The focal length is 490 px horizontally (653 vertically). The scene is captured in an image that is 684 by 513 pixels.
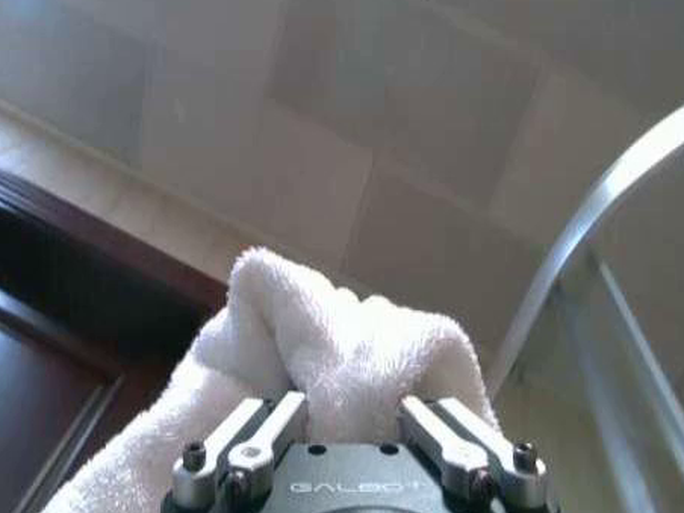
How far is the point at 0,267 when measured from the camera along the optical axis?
1067mm

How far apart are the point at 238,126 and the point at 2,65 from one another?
25.96 inches

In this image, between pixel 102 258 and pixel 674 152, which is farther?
pixel 102 258

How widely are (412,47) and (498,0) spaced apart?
0.624ft

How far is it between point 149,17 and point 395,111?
2.029 ft

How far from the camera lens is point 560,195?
3.821ft

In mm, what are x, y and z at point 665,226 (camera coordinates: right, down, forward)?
(723, -52, 1130)

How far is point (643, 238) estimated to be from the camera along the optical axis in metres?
1.15

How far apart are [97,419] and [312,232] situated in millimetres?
604

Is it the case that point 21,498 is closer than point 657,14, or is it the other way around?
point 21,498

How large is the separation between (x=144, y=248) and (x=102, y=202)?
0.631 ft

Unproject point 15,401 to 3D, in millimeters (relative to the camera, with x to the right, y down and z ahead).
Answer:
(-618, 207, 902)

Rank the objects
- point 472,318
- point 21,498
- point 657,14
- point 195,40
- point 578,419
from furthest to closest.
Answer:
point 472,318, point 195,40, point 657,14, point 21,498, point 578,419

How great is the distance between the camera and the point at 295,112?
1.18 m

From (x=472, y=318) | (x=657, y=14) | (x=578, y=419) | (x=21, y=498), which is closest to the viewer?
(x=578, y=419)

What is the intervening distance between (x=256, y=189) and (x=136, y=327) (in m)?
0.39

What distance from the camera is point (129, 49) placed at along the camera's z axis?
3.868 ft

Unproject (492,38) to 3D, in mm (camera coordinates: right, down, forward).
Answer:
(324, -353, 1062)

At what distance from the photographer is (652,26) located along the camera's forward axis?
101.1cm

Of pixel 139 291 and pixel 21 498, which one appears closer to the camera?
pixel 21 498

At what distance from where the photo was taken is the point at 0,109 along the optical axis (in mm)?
1270

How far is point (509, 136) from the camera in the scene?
3.712ft

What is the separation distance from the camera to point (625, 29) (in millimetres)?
1019
